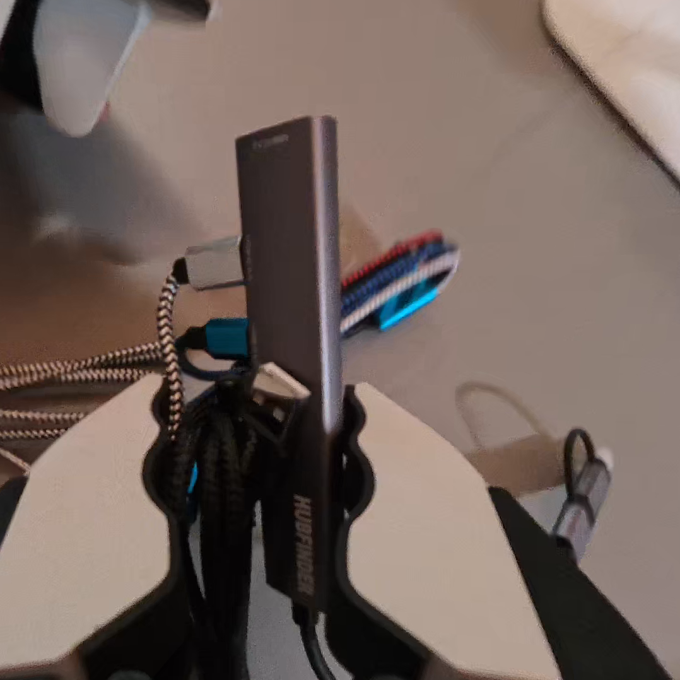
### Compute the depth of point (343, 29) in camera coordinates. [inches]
10.9in

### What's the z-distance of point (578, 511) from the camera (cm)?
21.0cm

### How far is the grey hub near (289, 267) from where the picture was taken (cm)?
10.2cm

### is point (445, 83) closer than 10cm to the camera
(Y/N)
N

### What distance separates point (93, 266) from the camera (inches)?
8.1in

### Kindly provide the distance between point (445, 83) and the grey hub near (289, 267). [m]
0.220m

